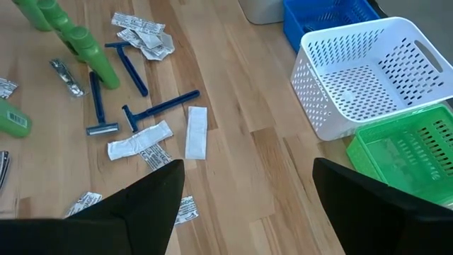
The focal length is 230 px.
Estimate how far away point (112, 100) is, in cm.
35.1
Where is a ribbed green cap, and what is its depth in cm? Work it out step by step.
Location: (81, 36)
Edges: (74, 42), (89, 32)
Apparent span = sqrt((89 - 74)**2 + (42 - 32)**2) = 18 px
Real span ~ 2.2 cm
Depth = focal length * real span / apparent span = 230 * 2.2 / 18 = 28.1 cm
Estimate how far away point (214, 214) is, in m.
0.293
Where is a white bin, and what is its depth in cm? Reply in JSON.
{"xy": [373, 73], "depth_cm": 40.9}
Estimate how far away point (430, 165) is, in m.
0.340
